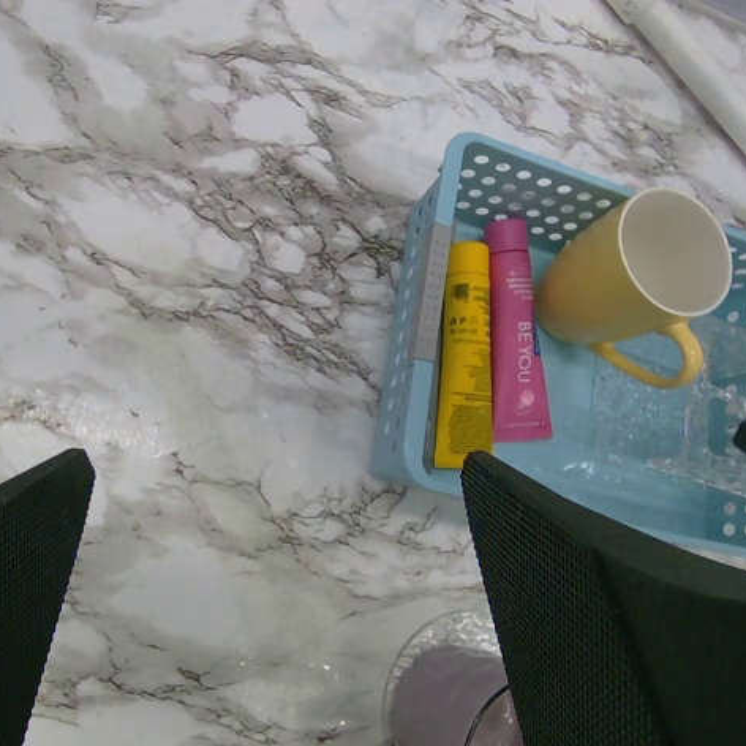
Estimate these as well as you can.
The pink toothpaste tube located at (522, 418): nearer than 17 cm to the end effector's fingertips?
no
How far is the basket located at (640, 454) from the end effector fingertips?
approximately 39.7 cm
Give me the range from the camera to the yellow toothpaste.
approximately 39.8 cm
How far across, left or right, is the yellow toothpaste from the jaws?
right by 11.1 cm
